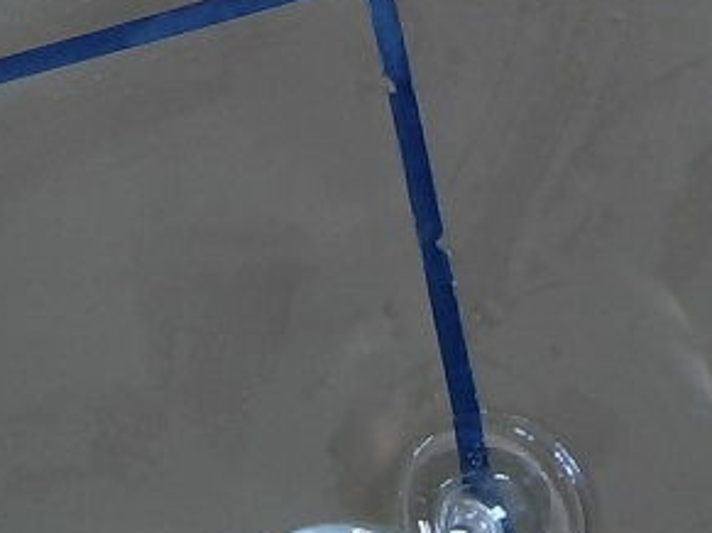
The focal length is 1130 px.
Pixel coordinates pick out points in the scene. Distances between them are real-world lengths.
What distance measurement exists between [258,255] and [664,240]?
149 millimetres

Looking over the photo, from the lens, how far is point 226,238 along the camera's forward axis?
432 millimetres

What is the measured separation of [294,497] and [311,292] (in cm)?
7.6

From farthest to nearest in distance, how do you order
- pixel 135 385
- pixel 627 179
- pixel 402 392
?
1. pixel 135 385
2. pixel 402 392
3. pixel 627 179

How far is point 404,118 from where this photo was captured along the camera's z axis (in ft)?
1.32

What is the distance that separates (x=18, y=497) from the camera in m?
0.47

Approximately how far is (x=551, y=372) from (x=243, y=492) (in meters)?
0.13

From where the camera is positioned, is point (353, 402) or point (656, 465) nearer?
point (656, 465)

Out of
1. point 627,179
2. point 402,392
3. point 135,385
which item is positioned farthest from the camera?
point 135,385

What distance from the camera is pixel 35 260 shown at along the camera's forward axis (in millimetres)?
462

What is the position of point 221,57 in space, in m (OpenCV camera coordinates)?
(-0.051, -0.079, 0.426)

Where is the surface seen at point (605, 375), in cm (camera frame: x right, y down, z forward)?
(8.4, 3.6, 38.7)

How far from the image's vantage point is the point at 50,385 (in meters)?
0.46

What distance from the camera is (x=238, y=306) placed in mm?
432

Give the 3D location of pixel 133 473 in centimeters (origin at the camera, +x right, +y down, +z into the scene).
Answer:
(-8.6, 7.9, 45.4)

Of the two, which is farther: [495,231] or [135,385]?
[135,385]

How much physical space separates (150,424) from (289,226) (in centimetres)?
9.7

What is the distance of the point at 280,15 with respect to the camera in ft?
1.36

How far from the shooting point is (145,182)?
441 millimetres

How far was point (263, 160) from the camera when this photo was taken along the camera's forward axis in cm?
42.3

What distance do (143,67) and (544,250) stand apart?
0.562 ft

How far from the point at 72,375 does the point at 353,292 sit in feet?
0.41
